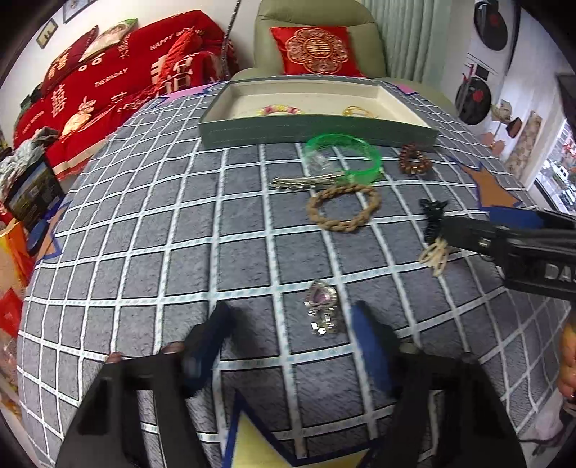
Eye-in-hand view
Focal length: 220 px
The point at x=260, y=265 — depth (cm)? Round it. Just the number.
14
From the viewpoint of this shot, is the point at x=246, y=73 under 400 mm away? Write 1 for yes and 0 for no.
0
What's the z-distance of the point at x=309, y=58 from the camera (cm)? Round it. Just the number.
77
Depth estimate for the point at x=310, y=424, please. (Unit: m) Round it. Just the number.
0.09
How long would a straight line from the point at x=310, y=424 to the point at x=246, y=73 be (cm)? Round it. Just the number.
98
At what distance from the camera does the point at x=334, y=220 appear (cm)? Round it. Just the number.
16
